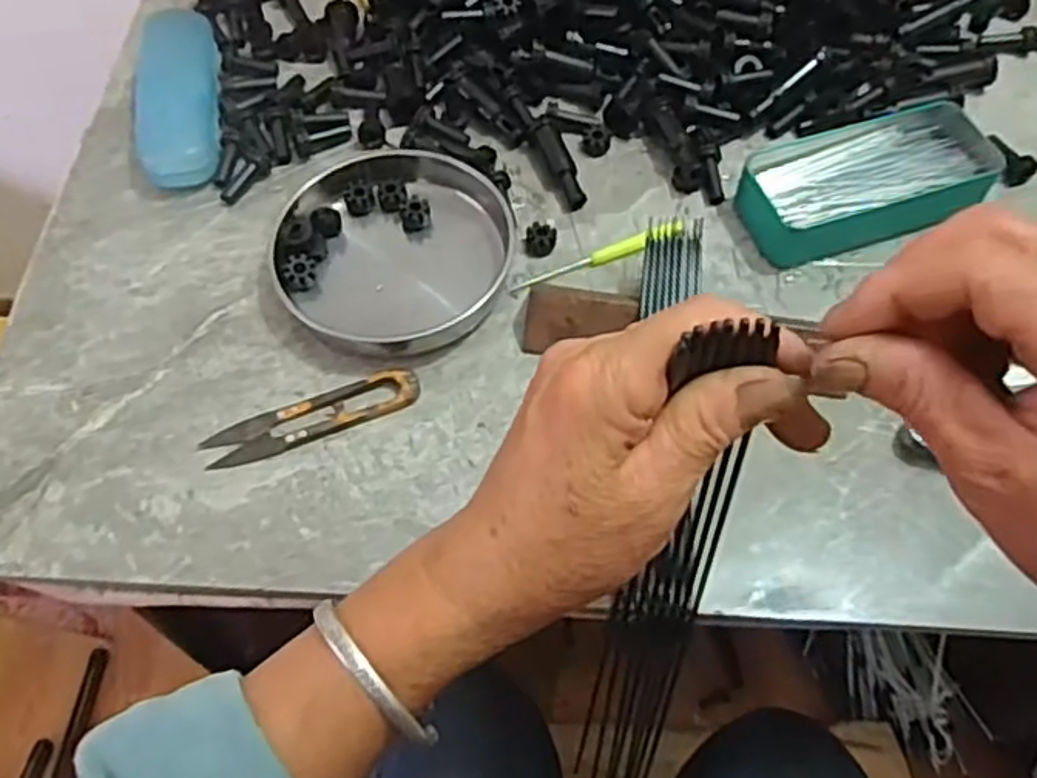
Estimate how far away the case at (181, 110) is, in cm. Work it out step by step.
Endpoints: (177, 8), (176, 190)
Real size ≈ 12.0 cm
Apparent size = √((177 - 176)² + (190 - 8)²) = 182 px
Focal length ≈ 900 px
Distance = focal length × real size / apparent size = 900 × 12.0 / 182 = 59.3 cm
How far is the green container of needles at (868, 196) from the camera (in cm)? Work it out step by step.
Endpoints: (738, 219), (996, 148)
Real size ≈ 16.6 cm
Apparent size = √((996 - 738)² + (219 - 148)²) = 268 px
Distance = focal length × real size / apparent size = 900 × 16.6 / 268 = 55.7 cm
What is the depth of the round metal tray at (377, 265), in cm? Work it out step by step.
Endpoints: (268, 254), (514, 252)
Real size ≈ 14.6 cm
Apparent size = √((514 - 268)² + (254 - 252)²) = 246 px
Distance = focal length × real size / apparent size = 900 × 14.6 / 246 = 53.4 cm
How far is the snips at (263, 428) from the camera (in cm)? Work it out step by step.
Endpoints: (199, 449), (414, 373)
Real size ≈ 12.3 cm
Apparent size = √((414 - 199)² + (449 - 373)²) = 228 px
Distance = focal length × real size / apparent size = 900 × 12.3 / 228 = 48.6 cm
